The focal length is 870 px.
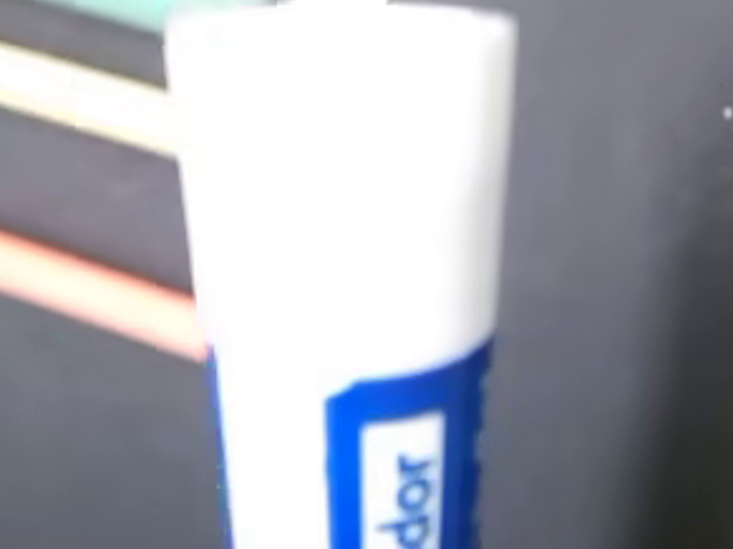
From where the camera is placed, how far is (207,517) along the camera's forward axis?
18.0 cm

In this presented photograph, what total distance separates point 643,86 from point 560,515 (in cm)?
7.5

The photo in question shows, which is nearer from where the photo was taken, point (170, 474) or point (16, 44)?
point (16, 44)

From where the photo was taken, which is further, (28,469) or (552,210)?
(28,469)

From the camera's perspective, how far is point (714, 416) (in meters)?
0.137

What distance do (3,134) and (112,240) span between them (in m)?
0.026

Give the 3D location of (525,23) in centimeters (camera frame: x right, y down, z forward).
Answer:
(2.2, -3.5, 12.6)

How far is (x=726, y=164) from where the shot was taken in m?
0.124

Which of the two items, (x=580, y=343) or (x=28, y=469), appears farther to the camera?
(x=28, y=469)

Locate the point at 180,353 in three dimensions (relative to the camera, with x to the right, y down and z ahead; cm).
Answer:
(-3.5, 1.5, 16.7)

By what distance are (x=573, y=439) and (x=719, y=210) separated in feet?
0.149

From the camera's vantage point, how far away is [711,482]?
14.1cm

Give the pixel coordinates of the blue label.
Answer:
(358, 401)

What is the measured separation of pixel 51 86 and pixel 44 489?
3.56 inches

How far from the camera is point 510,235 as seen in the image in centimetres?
13.8

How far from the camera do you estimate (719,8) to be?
0.387 feet

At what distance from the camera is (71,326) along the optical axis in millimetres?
172

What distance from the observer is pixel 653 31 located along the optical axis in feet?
0.397
